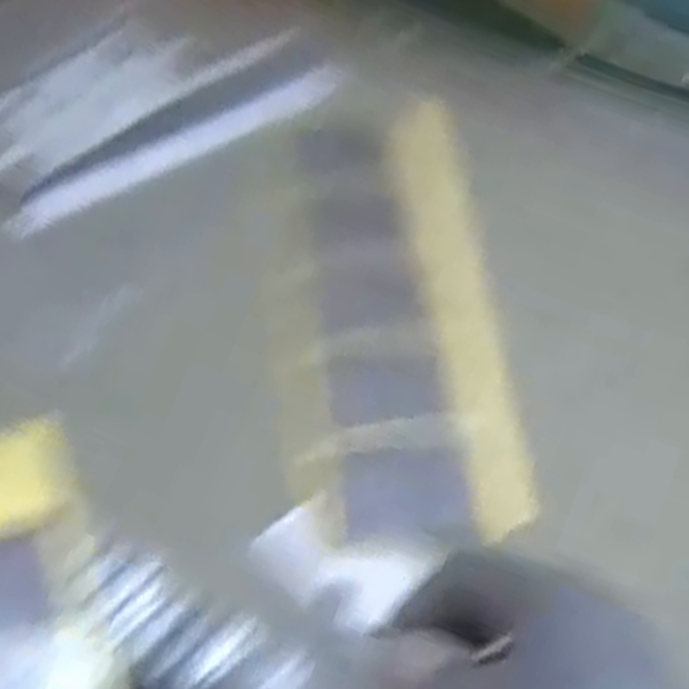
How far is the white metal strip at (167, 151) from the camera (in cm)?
69.3
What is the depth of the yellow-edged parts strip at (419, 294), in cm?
61.9
